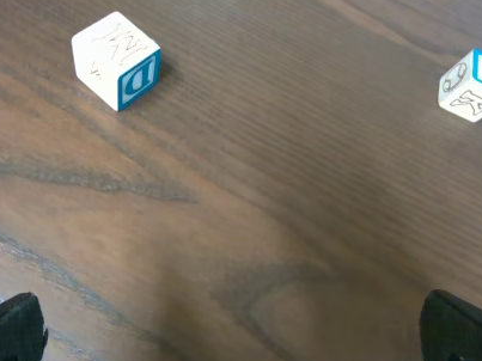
- The block at (475, 91) closer than 10cm to the fingertips?
- no
